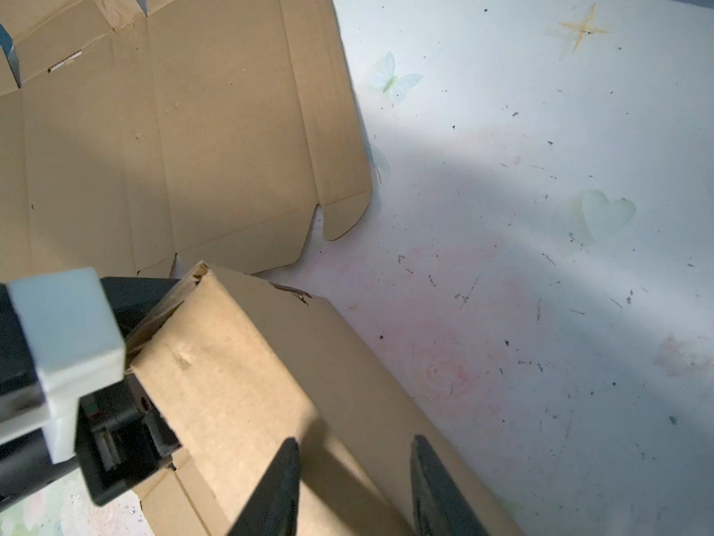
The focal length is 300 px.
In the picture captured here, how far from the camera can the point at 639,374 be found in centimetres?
20.7

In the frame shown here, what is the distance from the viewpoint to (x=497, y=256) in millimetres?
237

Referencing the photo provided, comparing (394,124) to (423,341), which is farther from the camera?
(394,124)

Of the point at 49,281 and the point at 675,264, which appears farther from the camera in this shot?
the point at 675,264

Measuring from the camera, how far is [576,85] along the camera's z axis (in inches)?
9.44

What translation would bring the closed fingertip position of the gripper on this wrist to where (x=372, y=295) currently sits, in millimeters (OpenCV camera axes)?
(16, -32, 164)

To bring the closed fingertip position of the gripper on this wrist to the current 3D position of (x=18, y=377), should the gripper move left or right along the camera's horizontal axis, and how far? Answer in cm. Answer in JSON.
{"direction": "left", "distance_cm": 8.4}

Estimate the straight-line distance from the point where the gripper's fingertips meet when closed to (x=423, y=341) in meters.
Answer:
0.160

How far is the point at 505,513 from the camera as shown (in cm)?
21.1

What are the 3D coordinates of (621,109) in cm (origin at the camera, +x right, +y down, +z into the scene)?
(19.5, -10.9, 23.0)

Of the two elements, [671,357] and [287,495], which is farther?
[671,357]

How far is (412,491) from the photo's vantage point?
0.317ft

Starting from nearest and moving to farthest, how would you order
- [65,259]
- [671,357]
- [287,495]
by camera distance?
[287,495]
[671,357]
[65,259]

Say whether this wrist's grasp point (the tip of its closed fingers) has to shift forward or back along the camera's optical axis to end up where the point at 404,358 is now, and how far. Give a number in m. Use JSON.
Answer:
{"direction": "forward", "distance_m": 0.151}

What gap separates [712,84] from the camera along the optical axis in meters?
0.219

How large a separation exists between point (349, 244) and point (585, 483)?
23.6 cm

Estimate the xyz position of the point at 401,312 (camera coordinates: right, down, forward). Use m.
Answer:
(0.037, 0.035, 0.249)

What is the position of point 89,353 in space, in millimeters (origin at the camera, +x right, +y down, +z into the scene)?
(-78, 24, 86)

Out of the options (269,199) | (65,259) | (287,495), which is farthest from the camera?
(65,259)

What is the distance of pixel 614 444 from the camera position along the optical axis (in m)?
0.205

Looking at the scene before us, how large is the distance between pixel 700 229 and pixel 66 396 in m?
0.349

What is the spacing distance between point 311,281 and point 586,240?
0.215 m

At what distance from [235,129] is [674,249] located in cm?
37.2

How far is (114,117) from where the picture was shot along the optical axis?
0.350 m

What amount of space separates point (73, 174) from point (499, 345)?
487 mm

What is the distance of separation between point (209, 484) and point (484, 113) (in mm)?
287

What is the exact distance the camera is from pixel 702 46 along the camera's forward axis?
0.224 metres
